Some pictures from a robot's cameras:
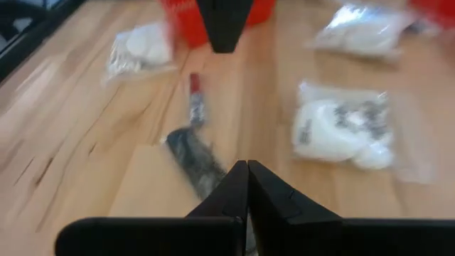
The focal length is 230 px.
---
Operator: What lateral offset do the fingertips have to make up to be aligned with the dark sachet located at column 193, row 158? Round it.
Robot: My estimate is 4 cm to the left.
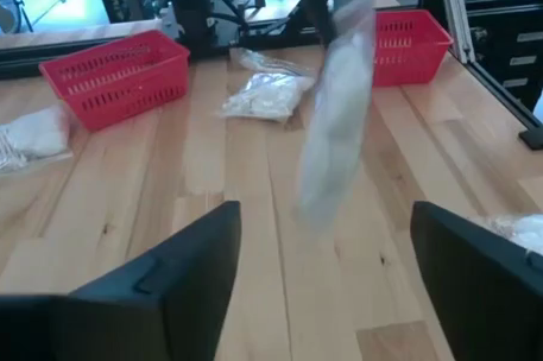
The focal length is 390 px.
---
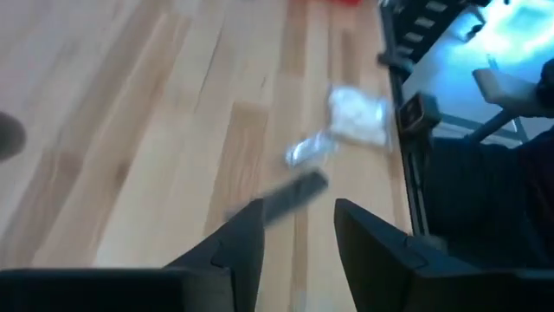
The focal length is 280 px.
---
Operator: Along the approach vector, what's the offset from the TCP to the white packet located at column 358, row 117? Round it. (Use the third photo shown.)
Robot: 27 cm or so.
